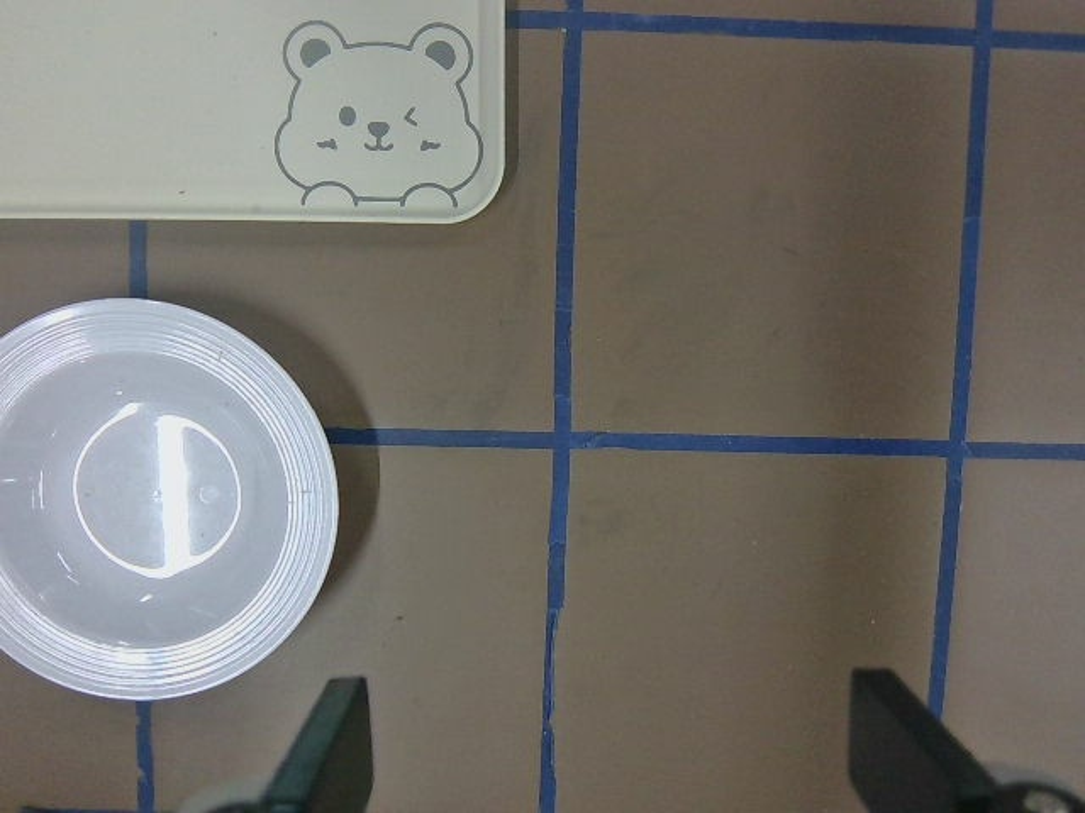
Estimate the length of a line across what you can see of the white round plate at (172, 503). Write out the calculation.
Actual size ≈ 22.1 cm
Edges: (168, 305), (168, 695)
Apparent size = 695 - 305 = 390 px
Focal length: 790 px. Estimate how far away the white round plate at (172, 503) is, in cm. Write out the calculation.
Depth = focal length * actual size / apparent size = 790 * 22.1 / 390 = 44.8 cm
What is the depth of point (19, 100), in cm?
43.6
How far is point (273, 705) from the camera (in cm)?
47.9
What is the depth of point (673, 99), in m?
0.449
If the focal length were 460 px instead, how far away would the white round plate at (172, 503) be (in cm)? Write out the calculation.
Depth = focal length * actual size / apparent size = 460 * 22.1 / 390 = 26.1 cm
